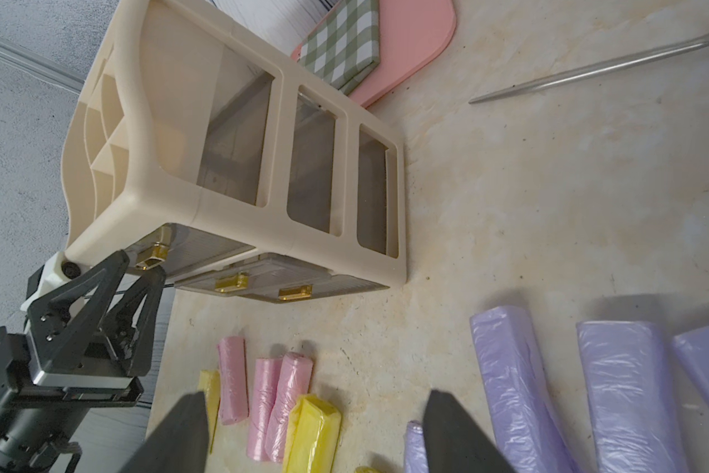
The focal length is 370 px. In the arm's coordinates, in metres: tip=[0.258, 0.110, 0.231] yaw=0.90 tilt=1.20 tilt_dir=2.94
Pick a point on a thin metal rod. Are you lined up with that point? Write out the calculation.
Thin metal rod: at (628, 61)
Going straight down, the gripper lands at: (589, 409)
Error right in the image ~ 0.079 m
Error up in the image ~ 0.197 m
Image right, in the arm's axes = (cos(yaw), sin(yaw)) = (cos(0.90), sin(0.90)) = (0.622, 0.783)
Image up, in the arm's axes = (-sin(yaw), cos(yaw)) = (-0.783, 0.622)
Move = error right * image right + error up * image up = 0.079 * (0.622, 0.783) + 0.197 * (-0.783, 0.622) = (-0.105, 0.184) m
Goal = tip + move = (0.258, 0.110) + (-0.105, 0.184) = (0.153, 0.294) m
Distance to move = sqrt((-0.105)**2 + 0.184**2) = 0.212 m
Lined up (within 0.02 m)? 0.212 >= 0.02, so no
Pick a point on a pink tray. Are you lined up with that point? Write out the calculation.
Pink tray: at (416, 17)
Going straight down, the gripper lands at: (589, 409)
Error right in the image ~ -0.068 m
Error up in the image ~ 0.377 m
Image right, in the arm's axes = (cos(yaw), sin(yaw)) = (cos(0.90), sin(0.90)) = (0.622, 0.783)
Image up, in the arm's axes = (-sin(yaw), cos(yaw)) = (-0.783, 0.622)
Move = error right * image right + error up * image up = -0.068 * (0.622, 0.783) + 0.377 * (-0.783, 0.622) = (-0.337, 0.181) m
Goal = tip + move = (0.258, 0.110) + (-0.337, 0.181) = (-0.079, 0.291) m
Distance to move = sqrt((-0.337)**2 + 0.181**2) = 0.383 m
Lined up (within 0.02 m)? 0.383 >= 0.02, so no
